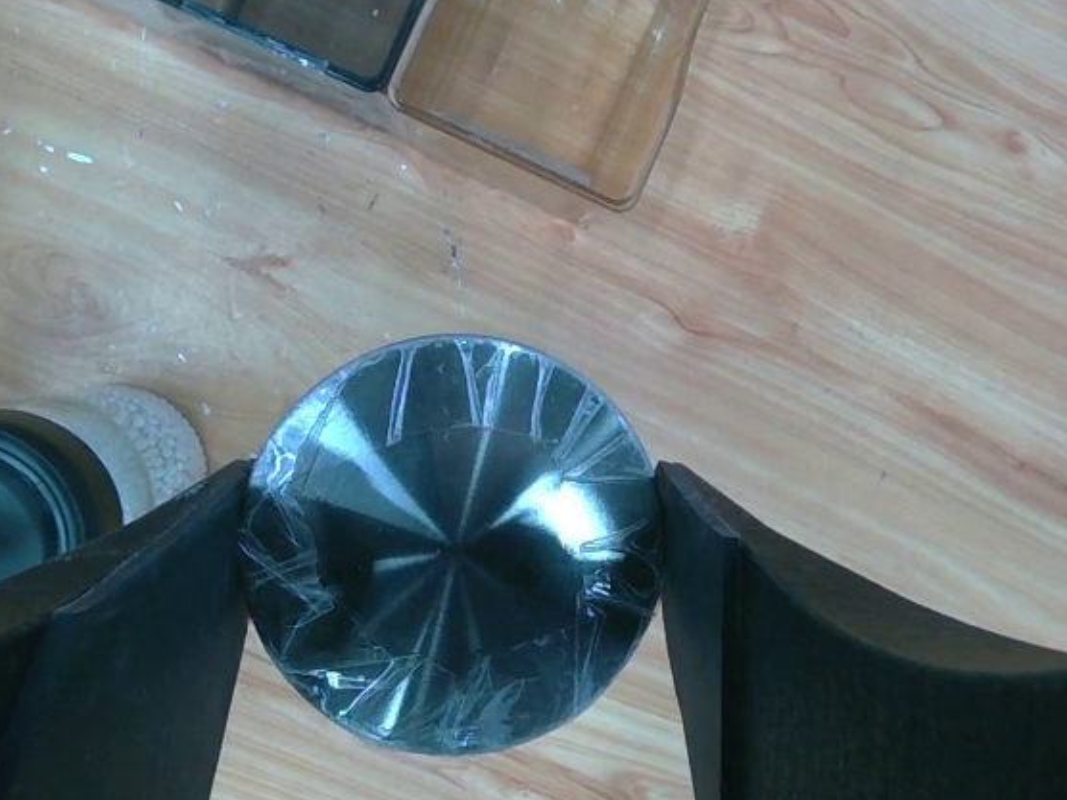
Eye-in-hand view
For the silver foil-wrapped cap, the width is 0.066 metres.
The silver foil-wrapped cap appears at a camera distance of 0.127 metres.
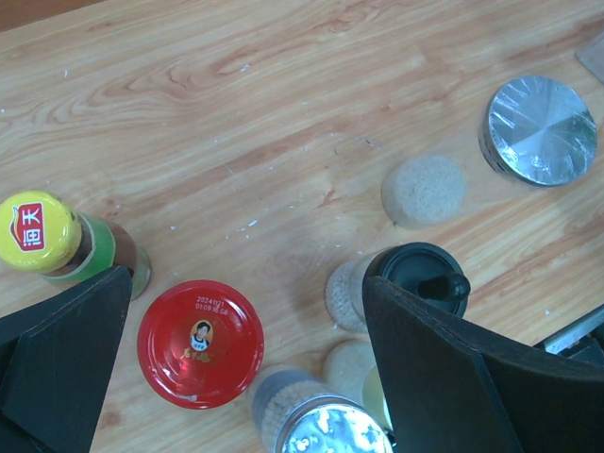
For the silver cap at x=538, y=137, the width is 0.067 metres.
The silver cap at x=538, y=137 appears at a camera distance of 0.232 metres.
